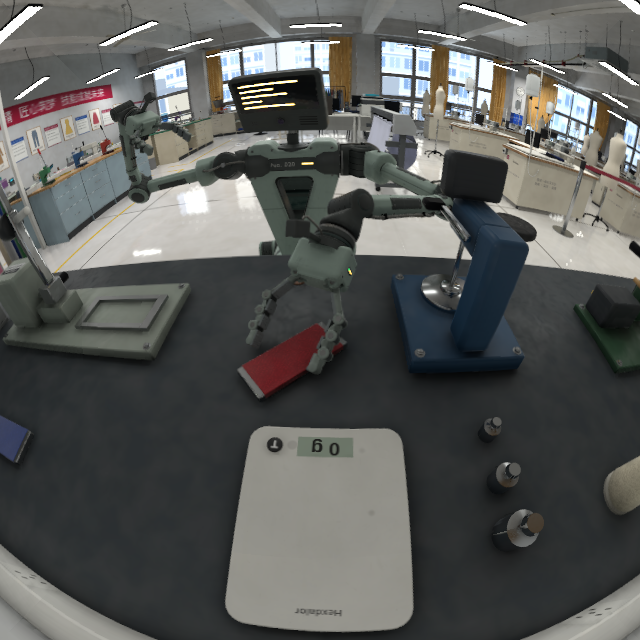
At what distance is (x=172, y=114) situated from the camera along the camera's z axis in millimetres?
9213

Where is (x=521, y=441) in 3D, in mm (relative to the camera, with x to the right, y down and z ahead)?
(256, 154, 305)

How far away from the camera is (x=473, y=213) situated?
325mm

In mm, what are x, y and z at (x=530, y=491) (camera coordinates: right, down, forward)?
(246, 201, 254)

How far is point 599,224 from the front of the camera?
3301 mm

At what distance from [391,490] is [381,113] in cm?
471.0

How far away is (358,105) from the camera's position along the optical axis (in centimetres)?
529.4

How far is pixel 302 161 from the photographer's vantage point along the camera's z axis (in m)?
0.823

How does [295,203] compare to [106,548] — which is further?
[295,203]

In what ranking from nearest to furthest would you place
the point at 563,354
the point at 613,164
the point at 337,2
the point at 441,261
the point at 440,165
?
the point at 563,354
the point at 441,261
the point at 613,164
the point at 440,165
the point at 337,2

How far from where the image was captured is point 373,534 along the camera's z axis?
233 millimetres

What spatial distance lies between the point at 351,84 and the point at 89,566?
12025 mm

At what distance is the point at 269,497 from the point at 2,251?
15.576 feet

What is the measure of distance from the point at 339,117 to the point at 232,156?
6.399 meters

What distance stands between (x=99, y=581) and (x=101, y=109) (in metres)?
11.914

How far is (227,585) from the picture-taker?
0.636 feet

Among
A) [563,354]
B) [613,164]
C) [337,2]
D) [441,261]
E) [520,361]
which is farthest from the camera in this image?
[337,2]

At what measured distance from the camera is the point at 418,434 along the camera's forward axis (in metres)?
0.330

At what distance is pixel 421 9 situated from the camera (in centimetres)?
518.0

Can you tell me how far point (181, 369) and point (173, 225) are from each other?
3127 millimetres

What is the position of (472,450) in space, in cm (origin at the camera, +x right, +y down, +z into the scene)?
(18.1, 15.5, 30.7)

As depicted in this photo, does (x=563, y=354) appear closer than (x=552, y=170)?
Yes

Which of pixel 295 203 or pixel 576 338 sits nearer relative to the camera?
pixel 576 338
